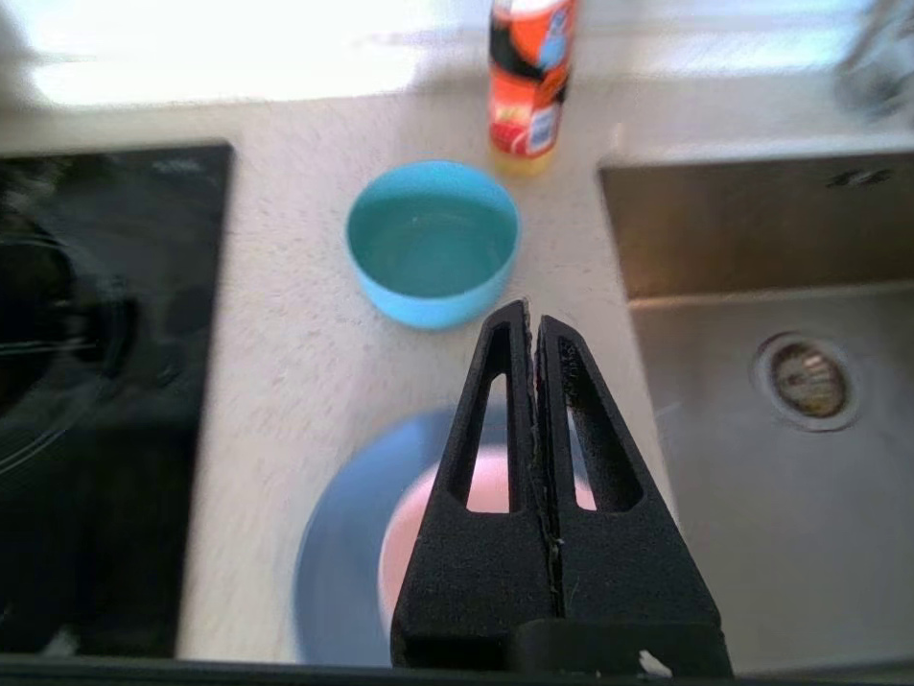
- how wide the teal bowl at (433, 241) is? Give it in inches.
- 4.4in
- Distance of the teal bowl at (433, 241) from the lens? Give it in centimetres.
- 44.6cm
